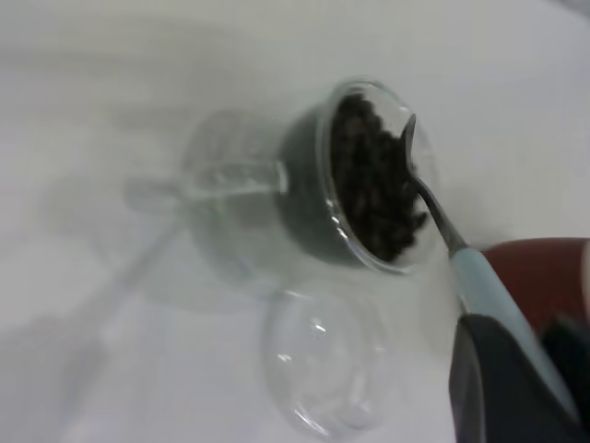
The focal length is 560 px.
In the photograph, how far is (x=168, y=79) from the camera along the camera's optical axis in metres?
0.268

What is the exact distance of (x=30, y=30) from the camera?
0.736ft

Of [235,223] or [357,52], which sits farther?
[357,52]

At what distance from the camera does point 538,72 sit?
2.099 ft

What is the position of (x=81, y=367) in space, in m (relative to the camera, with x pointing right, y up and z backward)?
(-0.084, -0.054, -0.219)

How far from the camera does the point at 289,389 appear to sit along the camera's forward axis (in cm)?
29.2

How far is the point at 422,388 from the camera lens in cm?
37.4

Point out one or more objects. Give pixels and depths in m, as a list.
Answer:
- coffee beans (369, 185): 0.251 m

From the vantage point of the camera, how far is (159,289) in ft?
0.812

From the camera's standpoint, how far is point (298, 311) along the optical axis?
1.001 feet

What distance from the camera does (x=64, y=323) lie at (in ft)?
0.712

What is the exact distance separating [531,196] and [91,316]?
0.462 meters

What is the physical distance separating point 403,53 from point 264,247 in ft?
0.715

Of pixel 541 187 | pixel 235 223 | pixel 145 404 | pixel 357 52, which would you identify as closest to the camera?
pixel 145 404

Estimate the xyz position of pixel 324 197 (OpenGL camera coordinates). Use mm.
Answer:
(10, 12, -227)

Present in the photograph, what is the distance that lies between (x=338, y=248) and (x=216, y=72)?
0.389 feet

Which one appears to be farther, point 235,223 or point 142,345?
point 235,223

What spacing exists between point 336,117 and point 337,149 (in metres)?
0.015
